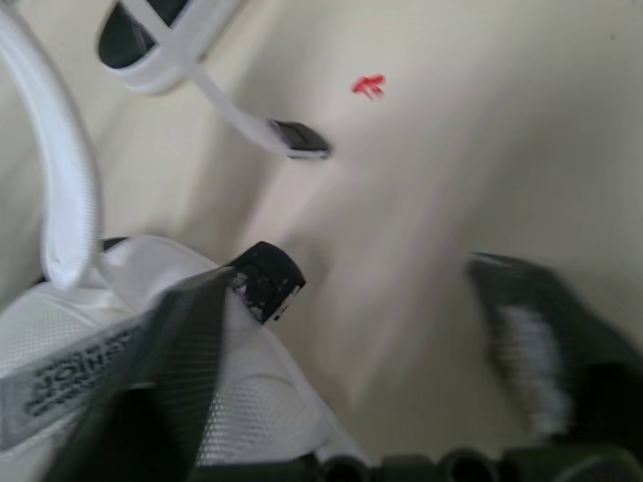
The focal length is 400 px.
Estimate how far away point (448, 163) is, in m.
0.113
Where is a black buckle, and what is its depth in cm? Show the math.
Location: (266, 282)
Endpoints: (245, 251), (287, 307)
Span in pixels = sqrt((287 - 245)**2 + (307 - 251)**2) = 70 px
Physical span ~ 2.0 cm
Distance = focal length * physical span / span in pixels = 400 * 2.0 / 70 = 11.4 cm
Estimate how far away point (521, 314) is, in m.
0.074
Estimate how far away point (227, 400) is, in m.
0.088
